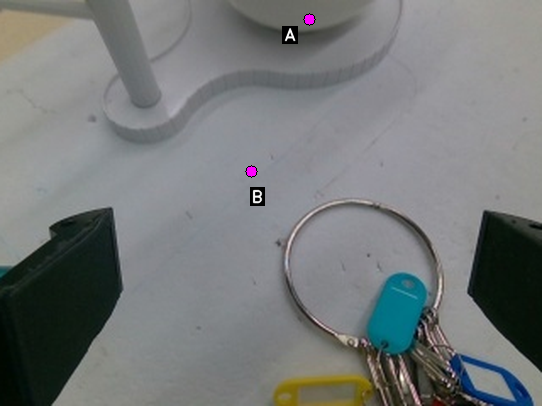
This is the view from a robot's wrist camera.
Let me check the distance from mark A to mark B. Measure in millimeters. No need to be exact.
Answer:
103 mm.
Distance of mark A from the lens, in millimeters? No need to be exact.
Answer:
233 mm.
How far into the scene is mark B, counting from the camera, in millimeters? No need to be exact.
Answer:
238 mm.
